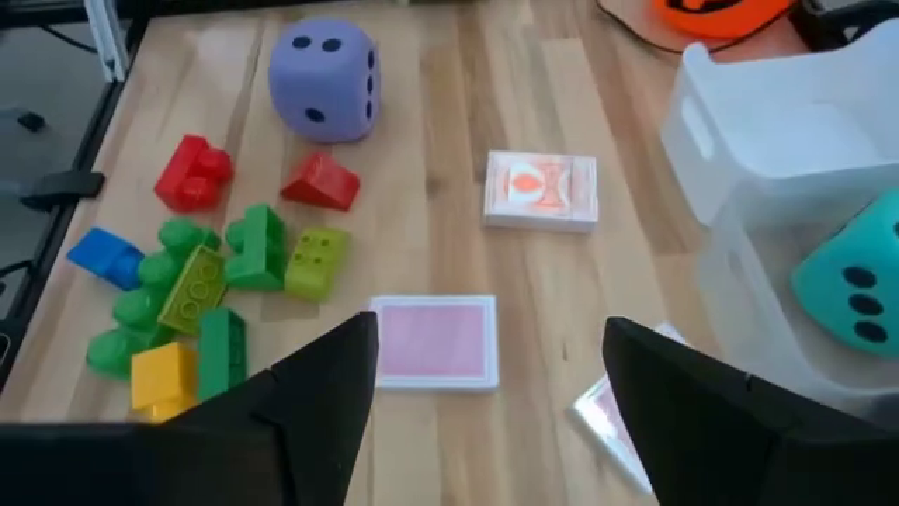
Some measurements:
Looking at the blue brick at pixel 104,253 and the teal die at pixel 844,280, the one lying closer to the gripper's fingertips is the teal die.
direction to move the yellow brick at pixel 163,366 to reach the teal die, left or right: right
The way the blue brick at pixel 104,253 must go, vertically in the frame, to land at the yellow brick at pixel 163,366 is down.
